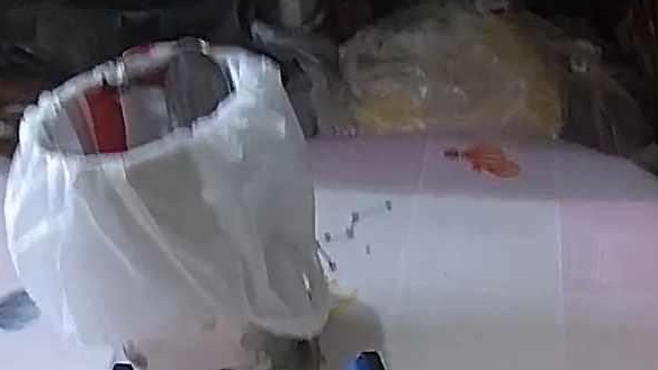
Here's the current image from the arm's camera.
Would the part of the utensil holder located at (x=165, y=217) survive a crop that discards the left half of the image?
a) no
b) yes
Answer:
a)
Does dragging the utensil holder located at (x=165, y=217) leftward take it away from the middle of the image?
a) yes
b) no
Answer:
a)
